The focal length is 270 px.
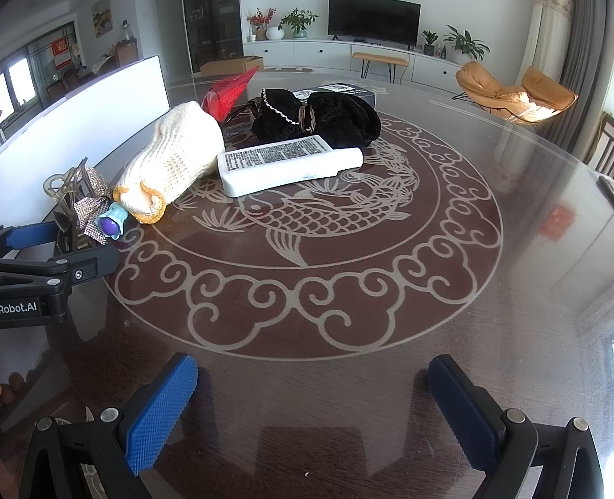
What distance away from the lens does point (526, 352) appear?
105 mm

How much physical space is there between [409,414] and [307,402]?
4.4 cm

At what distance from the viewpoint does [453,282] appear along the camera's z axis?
13.7 cm

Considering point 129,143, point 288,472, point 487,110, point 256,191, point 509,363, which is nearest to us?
point 288,472

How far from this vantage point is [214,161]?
19.4 cm

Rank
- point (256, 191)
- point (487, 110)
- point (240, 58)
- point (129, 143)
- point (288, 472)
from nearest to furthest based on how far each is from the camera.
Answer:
point (288, 472), point (256, 191), point (129, 143), point (487, 110), point (240, 58)

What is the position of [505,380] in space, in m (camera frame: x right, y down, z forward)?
(0.098, 0.062, 0.097)

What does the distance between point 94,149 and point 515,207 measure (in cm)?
45.4

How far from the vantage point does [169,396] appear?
0.252ft

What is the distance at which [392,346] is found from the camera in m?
0.114

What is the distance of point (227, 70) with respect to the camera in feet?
7.725

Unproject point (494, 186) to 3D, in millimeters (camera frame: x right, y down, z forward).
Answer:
(173, -63, 206)

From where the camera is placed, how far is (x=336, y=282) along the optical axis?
0.137 m

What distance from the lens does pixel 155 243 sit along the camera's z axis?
0.159 m

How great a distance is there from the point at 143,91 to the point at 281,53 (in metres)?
2.806

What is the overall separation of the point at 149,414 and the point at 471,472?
0.417 ft

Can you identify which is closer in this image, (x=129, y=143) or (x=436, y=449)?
(x=436, y=449)

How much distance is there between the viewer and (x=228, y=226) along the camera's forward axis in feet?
0.545

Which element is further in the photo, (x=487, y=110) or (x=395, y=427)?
(x=487, y=110)

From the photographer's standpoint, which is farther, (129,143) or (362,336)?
(129,143)

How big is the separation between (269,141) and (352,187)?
0.285ft

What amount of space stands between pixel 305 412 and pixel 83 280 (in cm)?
13.5

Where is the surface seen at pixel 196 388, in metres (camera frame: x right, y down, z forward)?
(-0.049, 0.059, 0.101)
